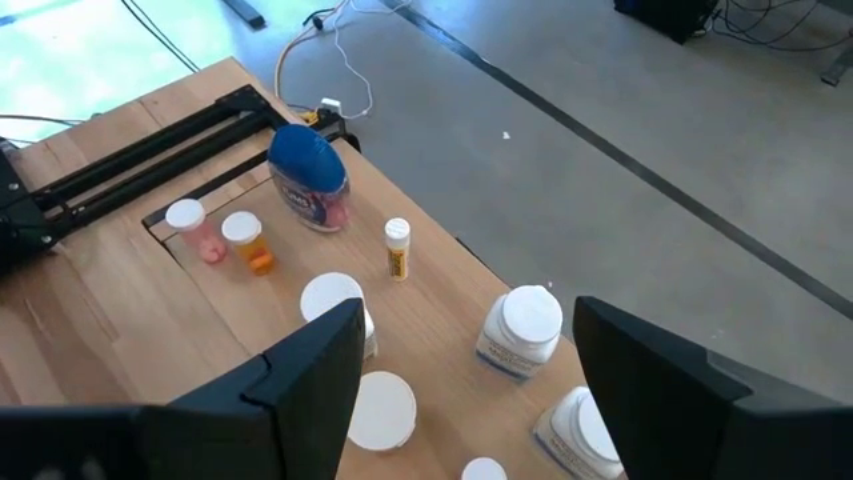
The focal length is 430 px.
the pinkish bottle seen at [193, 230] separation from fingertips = 0.294 m
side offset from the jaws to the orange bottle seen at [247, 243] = 0.154 m left
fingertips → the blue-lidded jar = 0.250 m
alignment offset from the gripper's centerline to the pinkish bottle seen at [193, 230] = 0.196 m left, 0.053 m down
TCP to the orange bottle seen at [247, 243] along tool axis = 0.208 m
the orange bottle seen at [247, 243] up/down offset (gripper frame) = 0.062 m down
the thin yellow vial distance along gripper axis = 0.202 m
